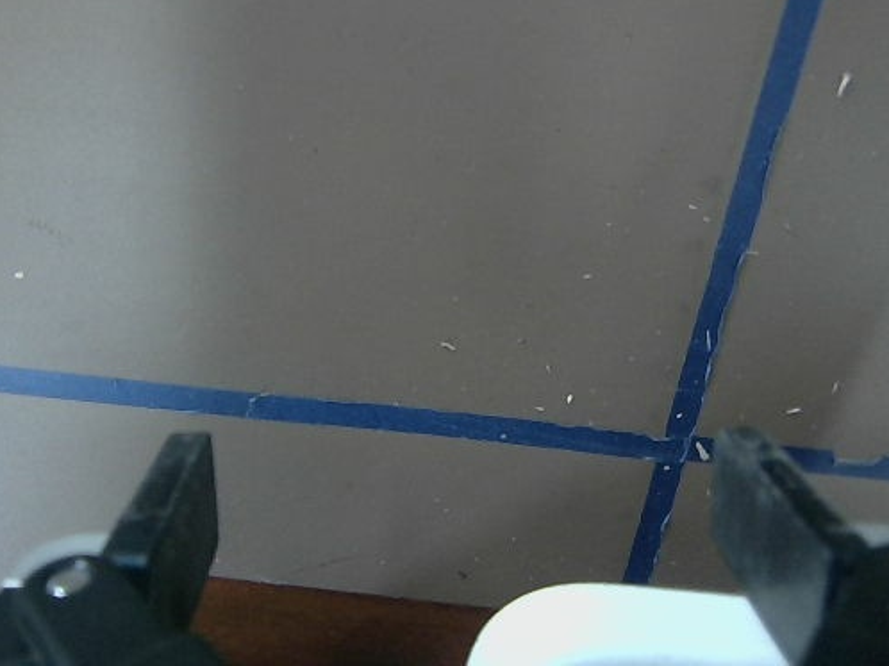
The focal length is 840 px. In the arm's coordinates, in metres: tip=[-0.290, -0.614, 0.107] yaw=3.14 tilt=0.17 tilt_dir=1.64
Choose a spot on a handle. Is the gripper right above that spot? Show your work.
Handle: pixel (623, 632)
Where the gripper would land: (443, 241)
Error right in the image ~ 0.024 m
Error up in the image ~ -0.014 m
Image right, in the arm's axes = (cos(yaw), sin(yaw)) = (cos(3.14), sin(3.14)) = (-1.000, 0.002)
Image up, in the arm's axes = (-sin(yaw), cos(yaw)) = (-0.002, -1.000)
Move = error right * image right + error up * image up = 0.024 * (-1.000, 0.002) + (-0.014) * (-0.002, -1.000) = (-0.024, 0.014) m
New position = tip + move = (-0.290, -0.614) + (-0.024, 0.014) = (-0.314, -0.600) m
Length of the move = sqrt((-0.024)**2 + 0.014**2) = 0.028 m
Lined up (within 0.02 m)? 0.028 >= 0.02, so no
